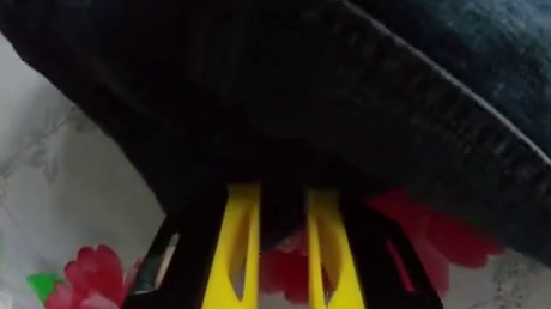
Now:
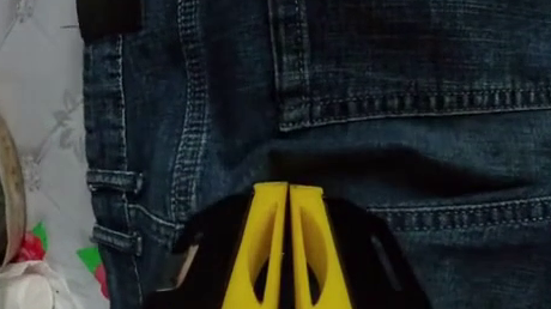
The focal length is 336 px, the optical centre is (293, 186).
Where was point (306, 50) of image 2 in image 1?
moved
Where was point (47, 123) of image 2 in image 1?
[22, 140]
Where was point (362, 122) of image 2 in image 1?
moved
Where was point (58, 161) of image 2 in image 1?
[25, 178]
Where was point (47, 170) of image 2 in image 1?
[12, 186]
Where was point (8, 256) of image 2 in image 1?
out of view
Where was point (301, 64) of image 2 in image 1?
moved
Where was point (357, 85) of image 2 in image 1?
moved
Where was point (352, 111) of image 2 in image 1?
moved
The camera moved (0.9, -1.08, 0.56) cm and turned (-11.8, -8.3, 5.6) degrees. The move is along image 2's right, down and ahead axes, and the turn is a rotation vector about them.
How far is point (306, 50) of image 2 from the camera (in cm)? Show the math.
In image 1: it moved, so can't triangulate
Estimated depth ≈ 13.5 cm
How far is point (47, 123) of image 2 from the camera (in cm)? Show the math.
In image 1: (22, 140)
Lens distortion: too large to triangulate
Estimated depth ≈ 18.7 cm
